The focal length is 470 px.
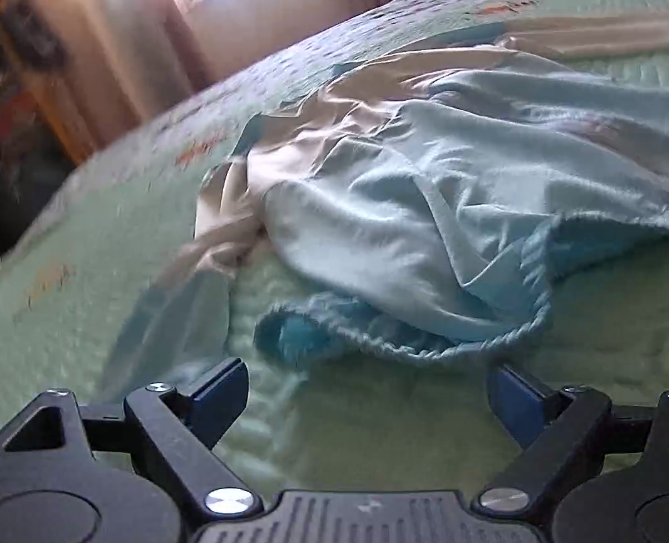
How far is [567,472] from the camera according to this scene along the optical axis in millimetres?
67

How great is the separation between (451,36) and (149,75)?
2016 millimetres

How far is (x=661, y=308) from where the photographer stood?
14.5cm

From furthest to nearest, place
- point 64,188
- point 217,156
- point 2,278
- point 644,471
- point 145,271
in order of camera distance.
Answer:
point 64,188, point 2,278, point 217,156, point 145,271, point 644,471

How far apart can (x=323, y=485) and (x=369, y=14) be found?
1478 mm

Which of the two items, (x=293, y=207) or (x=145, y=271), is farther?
(x=145, y=271)

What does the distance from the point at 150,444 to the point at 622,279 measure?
17.6cm

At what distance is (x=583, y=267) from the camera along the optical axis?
0.581 feet

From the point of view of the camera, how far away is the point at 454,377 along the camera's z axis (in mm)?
170

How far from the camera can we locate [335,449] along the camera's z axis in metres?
0.168

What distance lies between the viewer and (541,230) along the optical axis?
169 mm

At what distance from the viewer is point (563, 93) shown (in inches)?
10.64

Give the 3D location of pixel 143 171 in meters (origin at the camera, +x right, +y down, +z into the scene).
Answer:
(-0.336, -0.171, 0.764)

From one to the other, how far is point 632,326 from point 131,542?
16.8 cm

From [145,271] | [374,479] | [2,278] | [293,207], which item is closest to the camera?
[374,479]

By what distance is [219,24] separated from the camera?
85.55 inches

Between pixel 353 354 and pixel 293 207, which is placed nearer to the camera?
pixel 353 354

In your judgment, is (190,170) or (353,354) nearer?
(353,354)

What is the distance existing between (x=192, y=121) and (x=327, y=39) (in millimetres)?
447

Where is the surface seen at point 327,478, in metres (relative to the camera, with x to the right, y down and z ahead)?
(-0.003, 0.075, 0.159)

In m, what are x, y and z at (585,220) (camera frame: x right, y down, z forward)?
(0.096, -0.019, 0.161)

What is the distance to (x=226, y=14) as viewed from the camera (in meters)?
2.162

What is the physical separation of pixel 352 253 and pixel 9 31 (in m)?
2.313
